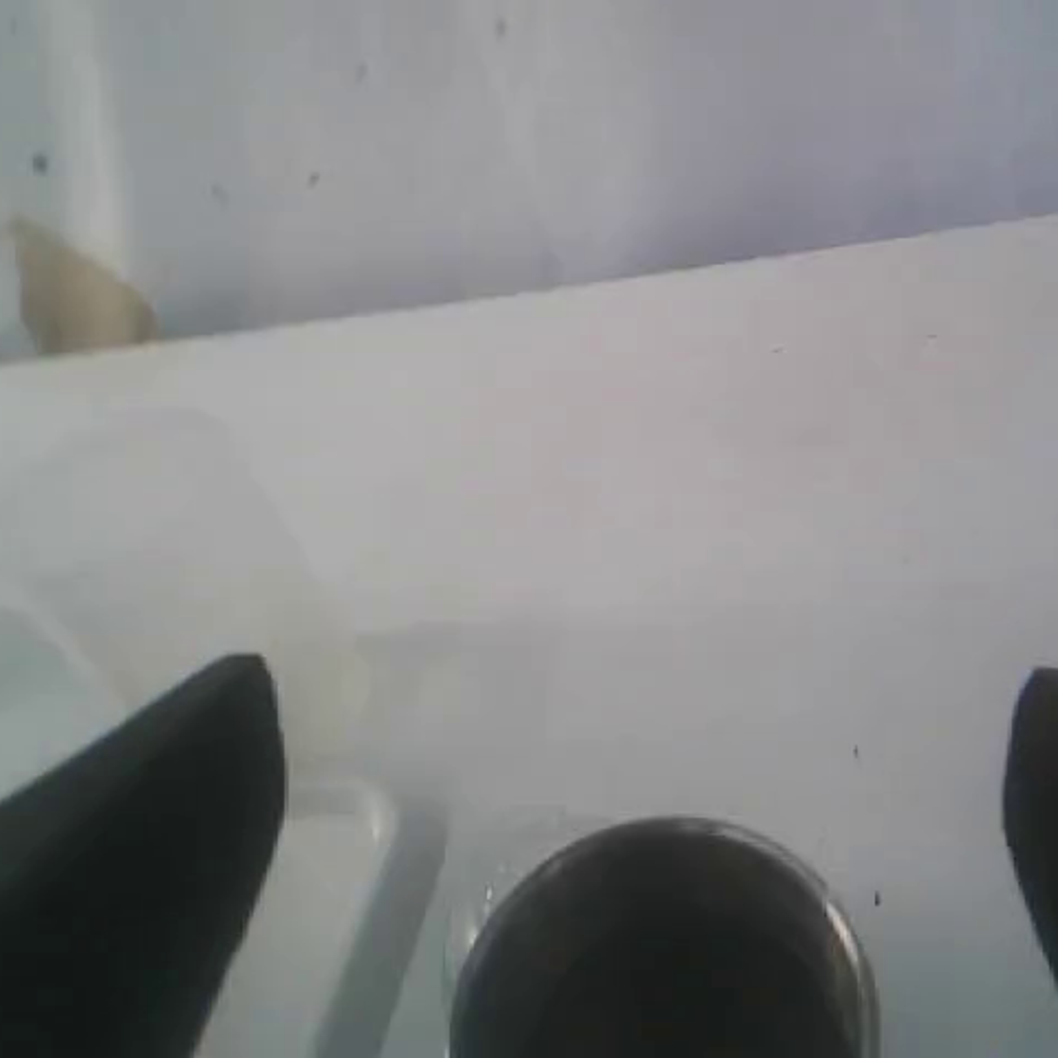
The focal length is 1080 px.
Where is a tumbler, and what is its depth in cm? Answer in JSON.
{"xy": [660, 951], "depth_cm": 26.7}
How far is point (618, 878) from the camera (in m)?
0.26
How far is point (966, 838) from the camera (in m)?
0.38
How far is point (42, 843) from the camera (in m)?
0.08
